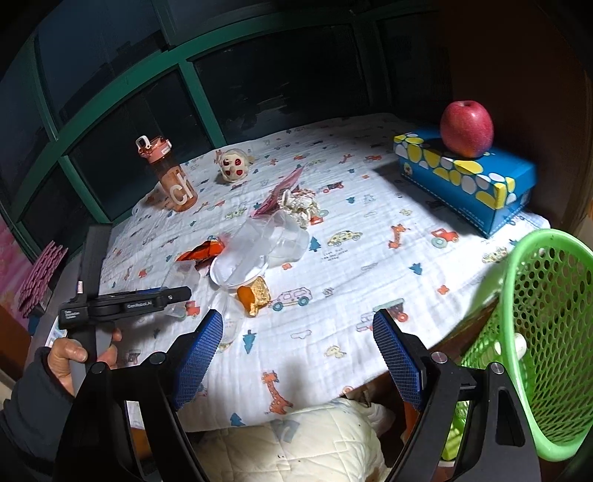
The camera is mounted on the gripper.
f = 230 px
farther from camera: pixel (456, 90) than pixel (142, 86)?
no
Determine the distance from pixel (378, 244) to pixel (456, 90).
371 millimetres
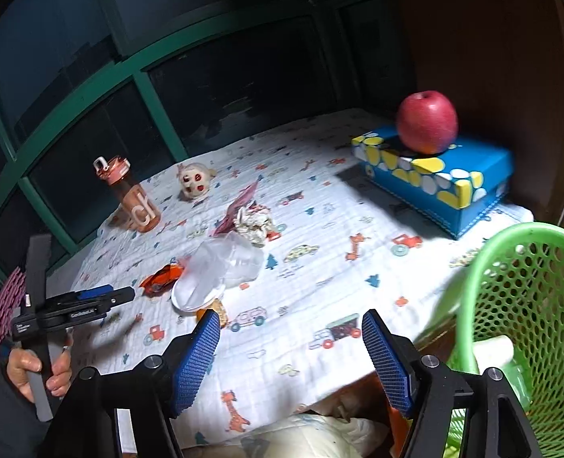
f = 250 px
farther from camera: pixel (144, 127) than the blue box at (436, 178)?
yes
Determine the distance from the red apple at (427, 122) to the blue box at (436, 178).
70 millimetres
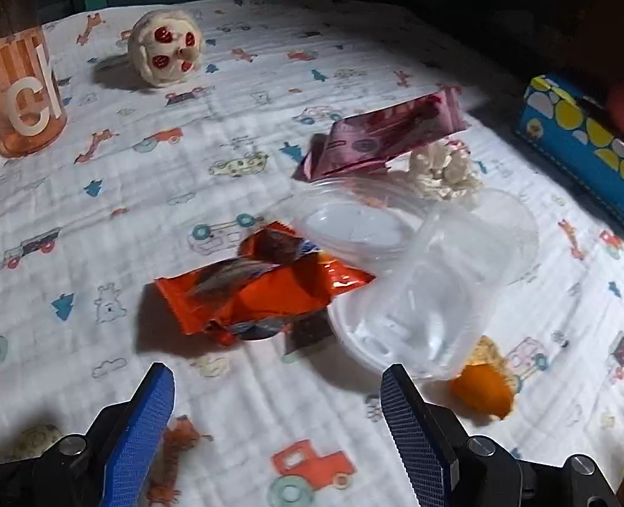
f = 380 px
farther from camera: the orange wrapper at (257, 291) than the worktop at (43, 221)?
no
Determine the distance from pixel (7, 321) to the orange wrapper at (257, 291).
167 millimetres
